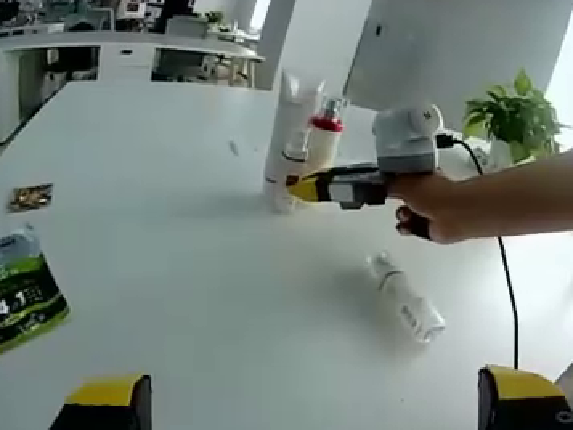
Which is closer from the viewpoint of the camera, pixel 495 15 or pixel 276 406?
pixel 276 406

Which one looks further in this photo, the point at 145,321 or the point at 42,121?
the point at 42,121

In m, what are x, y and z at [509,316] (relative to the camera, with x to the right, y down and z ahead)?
(0.292, 0.134, 0.363)

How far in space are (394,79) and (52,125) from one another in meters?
3.224

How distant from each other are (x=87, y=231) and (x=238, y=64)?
3550mm

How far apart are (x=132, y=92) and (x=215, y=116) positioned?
0.293 meters

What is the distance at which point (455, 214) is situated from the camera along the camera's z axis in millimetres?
303

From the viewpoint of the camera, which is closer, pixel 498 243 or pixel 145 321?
pixel 145 321

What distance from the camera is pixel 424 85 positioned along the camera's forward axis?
2.812 metres

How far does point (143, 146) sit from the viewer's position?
544 millimetres

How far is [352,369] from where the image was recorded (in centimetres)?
26.2

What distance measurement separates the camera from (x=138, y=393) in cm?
8.8

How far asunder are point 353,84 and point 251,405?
3.847 meters

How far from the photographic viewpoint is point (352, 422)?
218 mm

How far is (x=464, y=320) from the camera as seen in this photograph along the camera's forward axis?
0.344 m

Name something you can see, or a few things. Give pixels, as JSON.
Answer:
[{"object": "green packet", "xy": [5, 296]}]

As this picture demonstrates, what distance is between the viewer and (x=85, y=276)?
0.279 metres

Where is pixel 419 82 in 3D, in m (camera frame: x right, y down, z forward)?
(1.239, -1.261, 2.857)
